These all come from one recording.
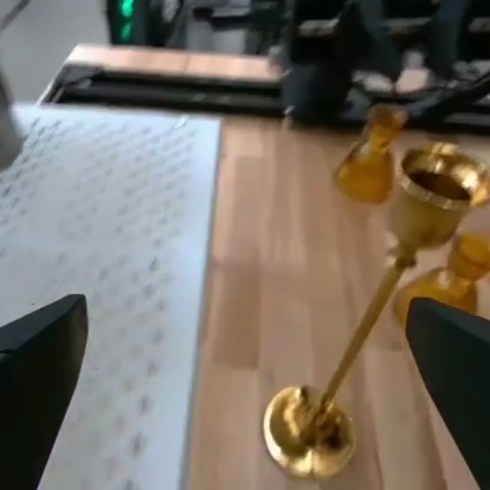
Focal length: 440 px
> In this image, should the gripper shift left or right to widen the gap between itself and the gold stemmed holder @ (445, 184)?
Left
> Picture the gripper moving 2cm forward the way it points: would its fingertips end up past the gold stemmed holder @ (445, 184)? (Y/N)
N
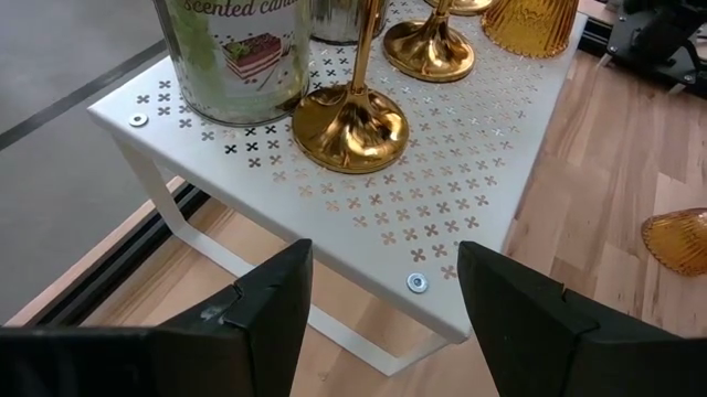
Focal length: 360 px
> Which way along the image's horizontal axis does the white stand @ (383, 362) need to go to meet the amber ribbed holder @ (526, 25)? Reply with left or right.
Right
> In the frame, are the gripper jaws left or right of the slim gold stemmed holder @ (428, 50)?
Left
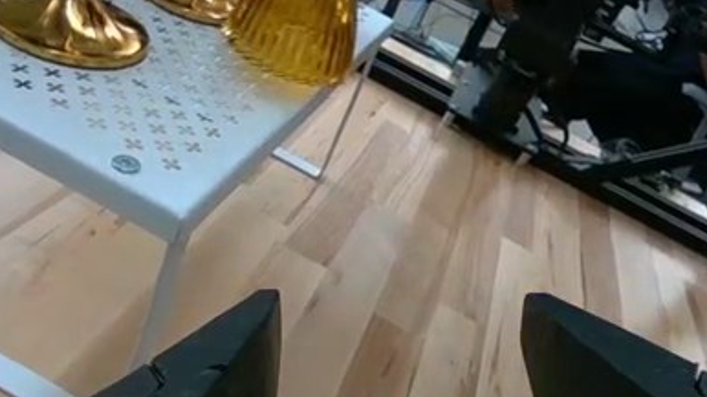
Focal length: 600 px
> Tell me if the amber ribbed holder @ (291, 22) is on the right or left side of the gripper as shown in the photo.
Left
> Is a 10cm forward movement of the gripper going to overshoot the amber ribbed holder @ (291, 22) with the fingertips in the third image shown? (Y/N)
N
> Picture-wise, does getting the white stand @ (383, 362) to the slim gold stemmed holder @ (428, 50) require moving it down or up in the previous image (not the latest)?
Up
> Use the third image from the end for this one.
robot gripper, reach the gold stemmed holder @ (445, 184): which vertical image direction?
Up
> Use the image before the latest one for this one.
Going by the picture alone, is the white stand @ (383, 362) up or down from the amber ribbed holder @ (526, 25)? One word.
Down
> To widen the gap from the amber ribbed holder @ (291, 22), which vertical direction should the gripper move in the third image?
Down
